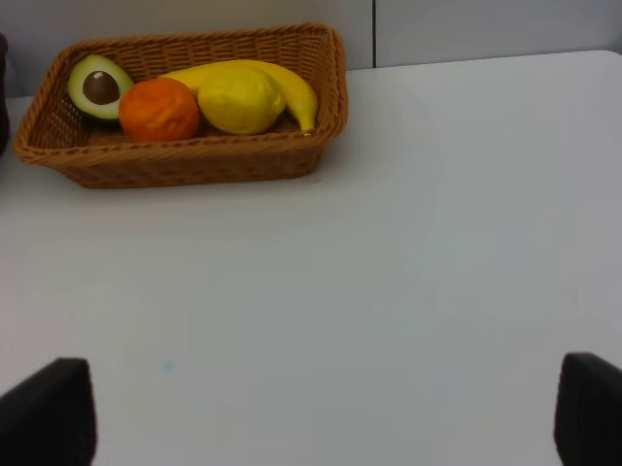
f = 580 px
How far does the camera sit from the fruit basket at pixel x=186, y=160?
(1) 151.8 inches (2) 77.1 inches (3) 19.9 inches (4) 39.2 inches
3
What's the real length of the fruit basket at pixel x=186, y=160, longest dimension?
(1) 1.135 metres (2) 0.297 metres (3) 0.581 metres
2
